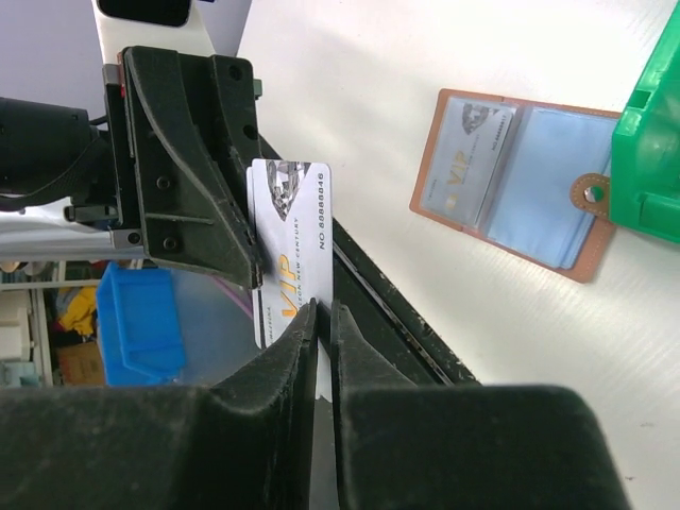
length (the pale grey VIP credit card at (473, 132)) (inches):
3.6
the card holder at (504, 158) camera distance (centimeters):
29.8
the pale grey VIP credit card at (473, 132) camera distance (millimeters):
316
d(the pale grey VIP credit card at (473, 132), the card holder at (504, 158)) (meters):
0.035
